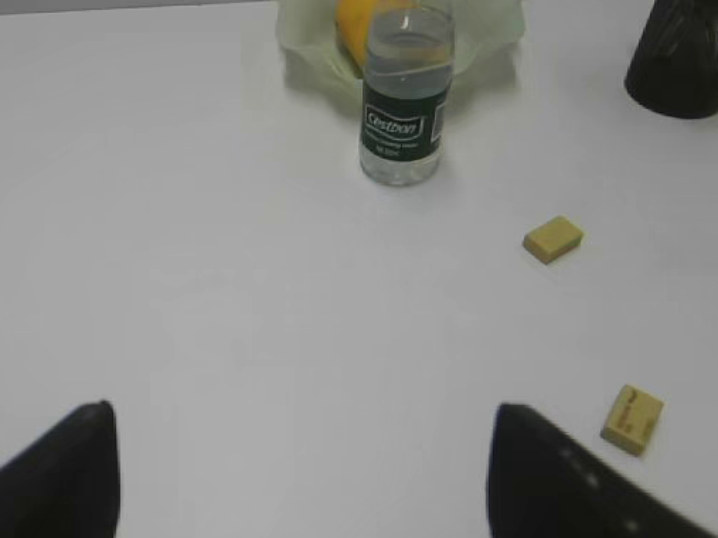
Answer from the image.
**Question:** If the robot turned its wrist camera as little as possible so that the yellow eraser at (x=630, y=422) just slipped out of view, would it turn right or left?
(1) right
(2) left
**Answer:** 2

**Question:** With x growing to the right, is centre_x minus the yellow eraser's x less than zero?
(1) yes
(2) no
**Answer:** 1

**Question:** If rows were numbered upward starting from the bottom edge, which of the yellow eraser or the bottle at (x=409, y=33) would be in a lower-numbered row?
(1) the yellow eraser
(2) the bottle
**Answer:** 1

